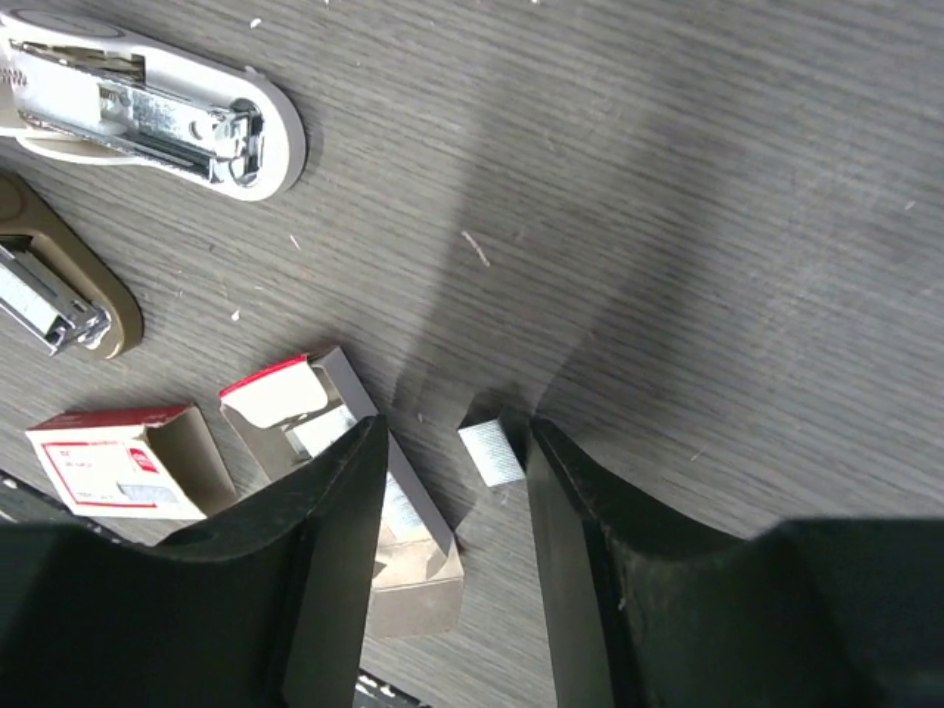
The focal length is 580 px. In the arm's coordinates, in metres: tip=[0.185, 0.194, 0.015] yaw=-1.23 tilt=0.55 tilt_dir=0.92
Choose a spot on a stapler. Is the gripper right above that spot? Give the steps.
Stapler: at (61, 291)
Where the gripper would land: (459, 424)
Offset right in the picture ≈ -0.118 m
Offset up in the picture ≈ 0.028 m
Picture right, in the arm's axes = (cos(yaw), sin(yaw)) = (cos(-1.23), sin(-1.23)) = (0.334, -0.942)
Picture up, in the arm's axes = (-sin(yaw), cos(yaw)) = (0.942, 0.334)
Move = offset right × picture right + offset up × picture up = -0.118 × (0.334, -0.942) + 0.028 × (0.942, 0.334) = (-0.013, 0.121) m
Target = tip + move = (0.185, 0.194) + (-0.013, 0.121) = (0.172, 0.315) m
Length of the move = √((-0.013)² + 0.121²) = 0.122 m
Lined up (within 0.02 m)? 0.122 ≥ 0.02, so no
